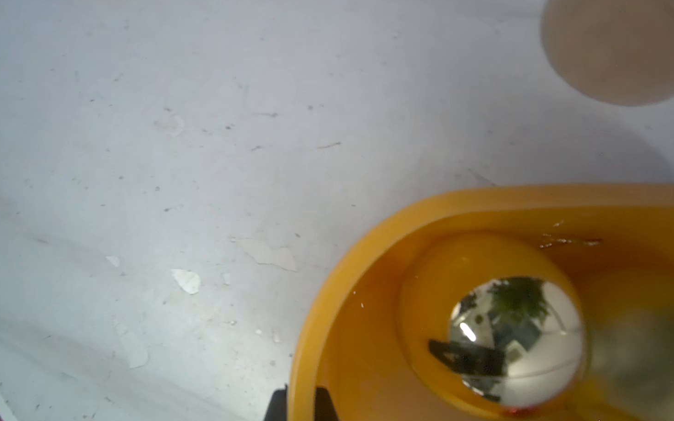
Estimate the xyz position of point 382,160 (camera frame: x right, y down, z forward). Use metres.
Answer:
(0.022, -0.024, 0.168)

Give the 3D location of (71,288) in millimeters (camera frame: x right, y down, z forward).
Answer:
(-154, 42, 158)

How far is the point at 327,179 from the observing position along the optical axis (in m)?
0.166

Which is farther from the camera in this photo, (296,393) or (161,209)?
(161,209)

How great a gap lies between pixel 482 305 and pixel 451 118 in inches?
4.12

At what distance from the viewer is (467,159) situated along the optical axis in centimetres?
16.8

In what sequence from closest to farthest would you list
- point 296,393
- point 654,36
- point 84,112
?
point 296,393
point 654,36
point 84,112

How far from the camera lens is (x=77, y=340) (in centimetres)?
15.4

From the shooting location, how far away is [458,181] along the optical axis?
166 millimetres

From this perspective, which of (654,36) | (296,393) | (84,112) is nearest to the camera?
(296,393)

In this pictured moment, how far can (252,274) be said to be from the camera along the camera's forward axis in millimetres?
159

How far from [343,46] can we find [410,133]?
0.192 ft

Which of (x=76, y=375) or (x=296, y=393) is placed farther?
(x=76, y=375)

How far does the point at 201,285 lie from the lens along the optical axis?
6.23 inches

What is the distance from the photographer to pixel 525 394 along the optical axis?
0.094 meters

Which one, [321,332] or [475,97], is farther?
[475,97]

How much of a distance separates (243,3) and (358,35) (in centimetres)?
6.9

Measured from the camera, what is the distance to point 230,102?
0.568 ft

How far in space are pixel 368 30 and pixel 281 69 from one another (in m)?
0.051

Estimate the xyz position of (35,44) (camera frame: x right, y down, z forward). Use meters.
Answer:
(-0.193, -0.099, 0.179)

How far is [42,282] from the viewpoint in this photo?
0.519ft

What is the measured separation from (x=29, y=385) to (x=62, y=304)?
0.155 ft

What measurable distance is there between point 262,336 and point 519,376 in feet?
0.365
